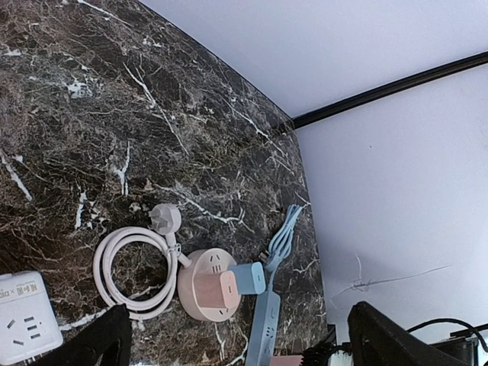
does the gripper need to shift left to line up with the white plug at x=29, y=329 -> Yes
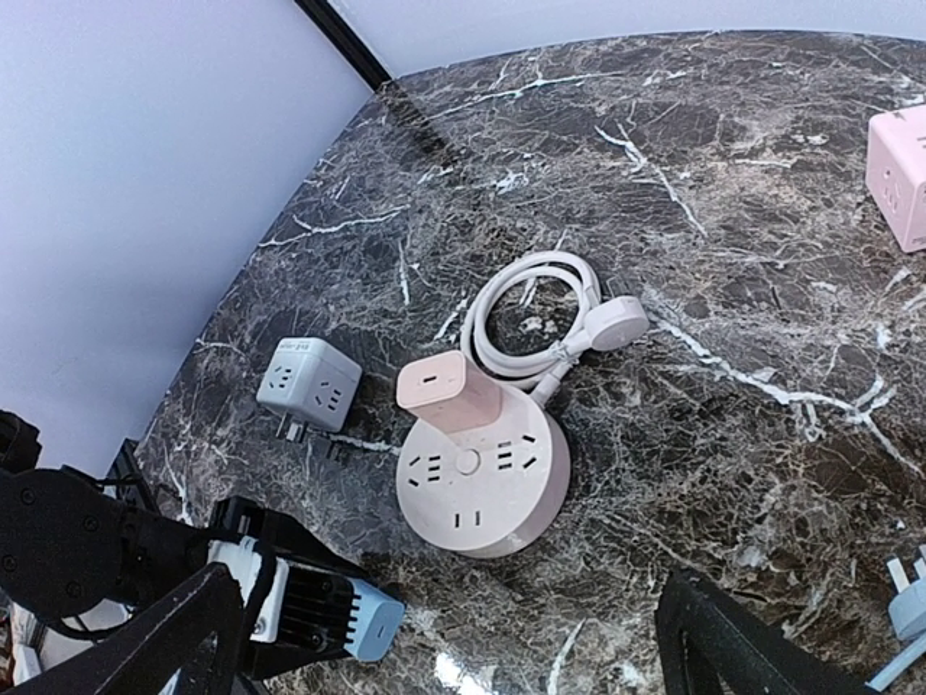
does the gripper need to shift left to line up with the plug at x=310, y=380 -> Yes
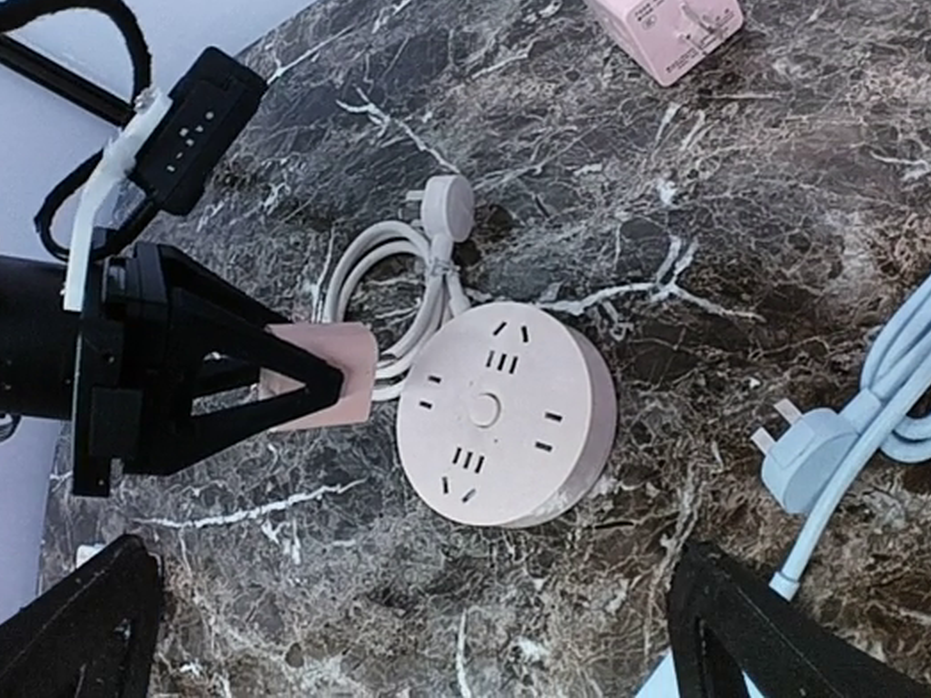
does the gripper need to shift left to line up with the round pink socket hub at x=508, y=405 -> No
